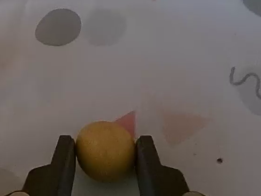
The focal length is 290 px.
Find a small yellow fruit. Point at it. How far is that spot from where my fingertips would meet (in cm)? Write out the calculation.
Where the fingertips would meet: pixel (107, 146), depth ≈ 12.9 cm
Small yellow fruit: pixel (105, 157), depth ≈ 11.0 cm
Ahead = object depth - fingertip depth = 11.0 - 12.9 = -1.9 cm
Right of the fingertips ≈ -0.1 cm
Down from the fingertips ≈ -0.1 cm
Straight-line distance = √(ahead² + right² + down²) = √((-1.9)² + (-0.1)² + (-0.1)²) = 1.9 cm
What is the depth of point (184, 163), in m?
0.124
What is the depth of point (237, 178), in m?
0.115
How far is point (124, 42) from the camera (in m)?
0.170
